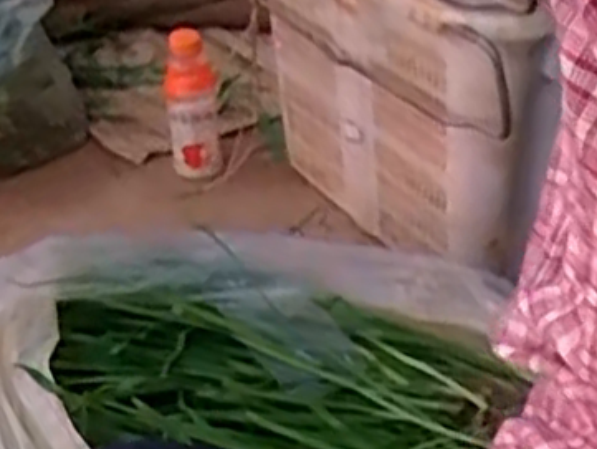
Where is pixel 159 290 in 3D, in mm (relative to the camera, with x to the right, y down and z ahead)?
(-115, 55, 887)

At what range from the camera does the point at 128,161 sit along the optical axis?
4.628 ft

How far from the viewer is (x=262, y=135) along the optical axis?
1415mm

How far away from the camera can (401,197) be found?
1.167 metres

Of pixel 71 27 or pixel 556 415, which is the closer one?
pixel 556 415

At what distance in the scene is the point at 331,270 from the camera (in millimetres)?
931

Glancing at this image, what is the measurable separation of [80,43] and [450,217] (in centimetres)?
75.8

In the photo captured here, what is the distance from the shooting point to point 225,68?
1.375 meters

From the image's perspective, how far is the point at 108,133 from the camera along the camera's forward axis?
141.1 cm

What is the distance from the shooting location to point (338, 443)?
828mm

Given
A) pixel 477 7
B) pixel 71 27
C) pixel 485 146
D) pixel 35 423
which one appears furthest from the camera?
pixel 71 27

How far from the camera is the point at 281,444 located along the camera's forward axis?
31.61 inches

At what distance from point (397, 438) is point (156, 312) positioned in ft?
0.724

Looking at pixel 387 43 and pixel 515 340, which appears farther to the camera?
pixel 387 43

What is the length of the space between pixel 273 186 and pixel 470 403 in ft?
1.818

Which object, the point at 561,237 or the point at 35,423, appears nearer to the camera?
the point at 561,237

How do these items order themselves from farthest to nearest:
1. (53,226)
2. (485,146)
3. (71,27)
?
(71,27) > (53,226) > (485,146)

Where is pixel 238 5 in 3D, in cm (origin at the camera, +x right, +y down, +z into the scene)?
(-9.6, -35.2, 173.7)

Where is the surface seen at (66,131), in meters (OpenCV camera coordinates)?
(-0.317, -0.127, 1.462)

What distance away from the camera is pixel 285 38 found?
4.167ft

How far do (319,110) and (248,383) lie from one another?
19.16 inches

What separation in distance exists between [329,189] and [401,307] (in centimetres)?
37.1

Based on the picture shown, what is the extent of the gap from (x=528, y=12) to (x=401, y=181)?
281 millimetres
